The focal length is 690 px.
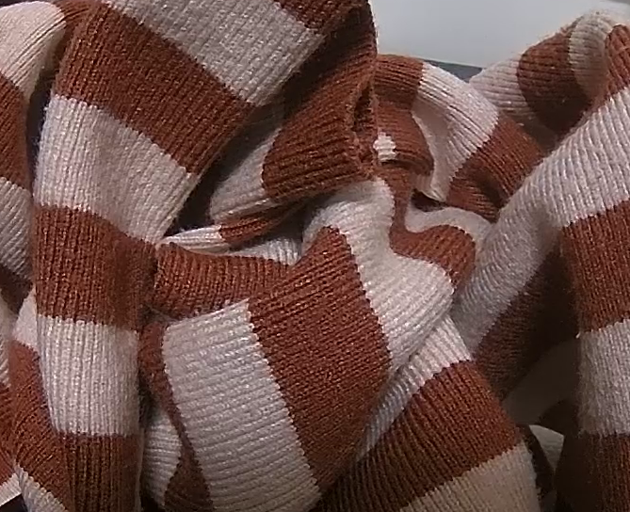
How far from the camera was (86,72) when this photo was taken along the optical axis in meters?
0.087

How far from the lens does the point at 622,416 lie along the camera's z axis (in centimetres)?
8.2

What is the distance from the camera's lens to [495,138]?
14.3cm

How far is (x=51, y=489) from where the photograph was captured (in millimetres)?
87
